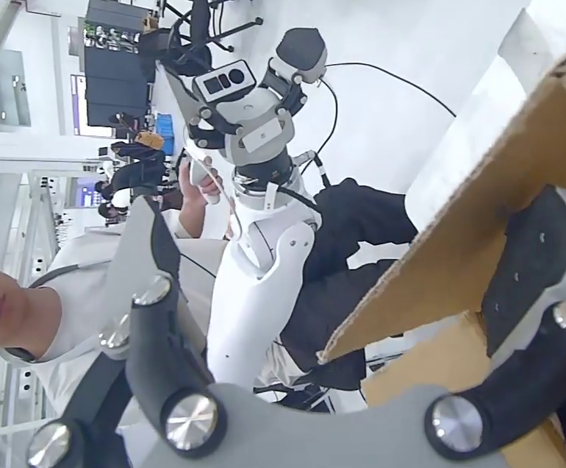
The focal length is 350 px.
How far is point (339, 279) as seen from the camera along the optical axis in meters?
0.789

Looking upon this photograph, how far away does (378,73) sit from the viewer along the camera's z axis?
54.67 inches

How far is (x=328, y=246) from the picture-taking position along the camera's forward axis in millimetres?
827

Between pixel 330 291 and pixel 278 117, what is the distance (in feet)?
1.783

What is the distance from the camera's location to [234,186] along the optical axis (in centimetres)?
37.6

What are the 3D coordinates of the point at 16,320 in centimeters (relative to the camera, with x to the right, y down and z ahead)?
(-46.4, 14.8, 68.9)

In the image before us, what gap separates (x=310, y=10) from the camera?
1.796 meters

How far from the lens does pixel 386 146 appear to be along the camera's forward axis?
1.420m

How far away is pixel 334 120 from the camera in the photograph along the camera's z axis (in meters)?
1.718

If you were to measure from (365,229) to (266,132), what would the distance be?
0.543m

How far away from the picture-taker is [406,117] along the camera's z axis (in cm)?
129.3

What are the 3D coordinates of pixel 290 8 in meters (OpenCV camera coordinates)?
(0.013, -1.385, 2.007)

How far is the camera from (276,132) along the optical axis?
1.082ft

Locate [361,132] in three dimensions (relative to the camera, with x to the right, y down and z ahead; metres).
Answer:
(0.339, -0.461, 1.553)
